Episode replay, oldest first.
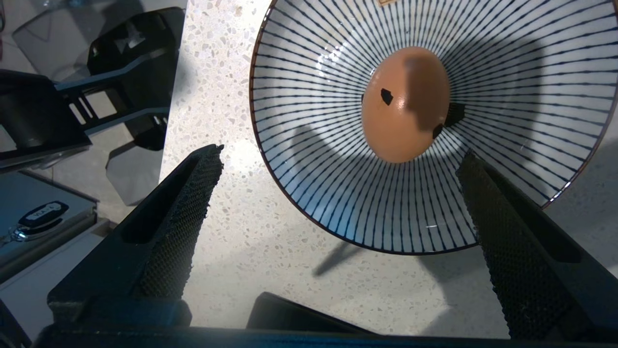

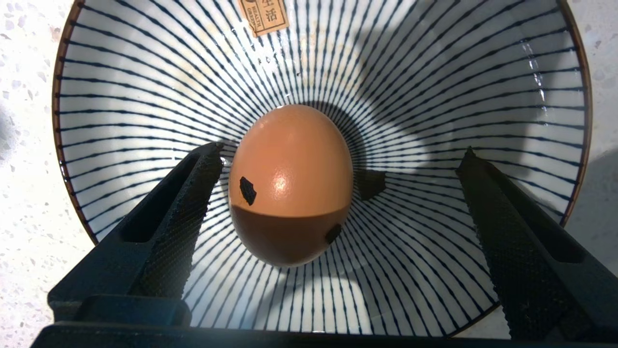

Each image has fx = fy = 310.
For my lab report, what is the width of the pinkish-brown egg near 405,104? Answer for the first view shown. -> Around 4.1 centimeters, I'd say.
